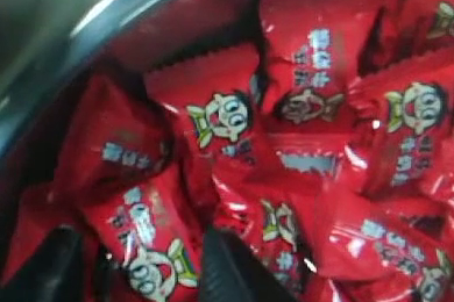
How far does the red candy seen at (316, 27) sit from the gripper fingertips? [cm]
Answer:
~6.8cm
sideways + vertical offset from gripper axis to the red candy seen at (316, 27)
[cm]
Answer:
4.1cm right and 4.5cm up
